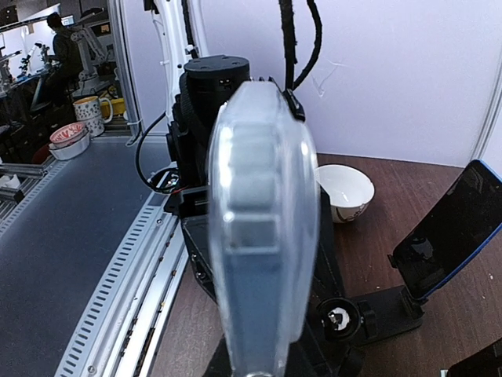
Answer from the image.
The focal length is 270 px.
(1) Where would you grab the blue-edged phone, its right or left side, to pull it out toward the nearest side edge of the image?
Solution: right
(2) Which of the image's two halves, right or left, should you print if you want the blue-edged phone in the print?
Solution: right
